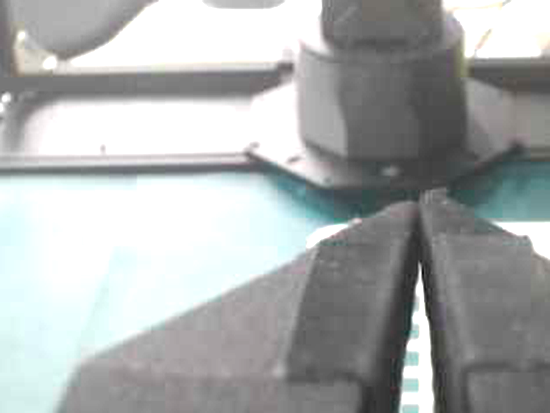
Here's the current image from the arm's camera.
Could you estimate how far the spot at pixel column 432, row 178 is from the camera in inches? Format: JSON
{"result_in": 25.1}
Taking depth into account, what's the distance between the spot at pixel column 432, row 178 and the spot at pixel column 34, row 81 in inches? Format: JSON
{"result_in": 12.7}
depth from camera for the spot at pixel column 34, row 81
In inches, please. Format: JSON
{"result_in": 32.3}
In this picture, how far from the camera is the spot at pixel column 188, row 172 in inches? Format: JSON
{"result_in": 28.0}
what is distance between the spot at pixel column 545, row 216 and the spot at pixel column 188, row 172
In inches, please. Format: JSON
{"result_in": 8.7}
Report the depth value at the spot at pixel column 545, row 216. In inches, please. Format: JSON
{"result_in": 24.8}
